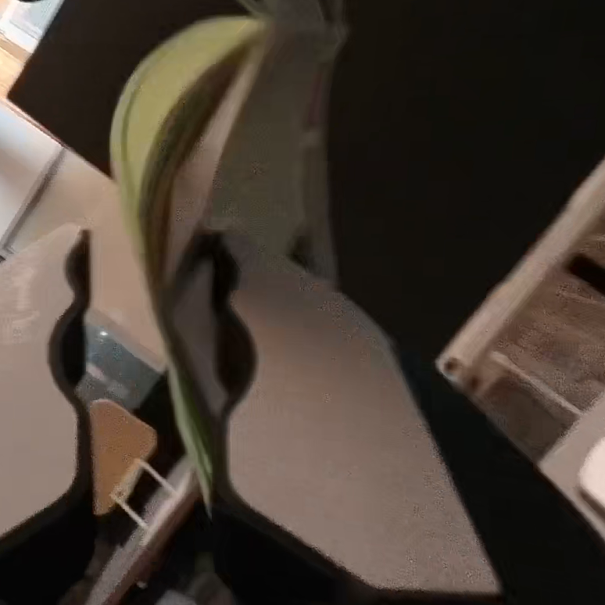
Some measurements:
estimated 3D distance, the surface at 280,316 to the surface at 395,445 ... 1.1 inches
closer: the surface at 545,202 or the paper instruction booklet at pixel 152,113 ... The paper instruction booklet at pixel 152,113
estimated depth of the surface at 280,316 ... 4.0 inches
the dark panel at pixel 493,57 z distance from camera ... 17.9 inches
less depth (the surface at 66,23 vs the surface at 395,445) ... The surface at 395,445
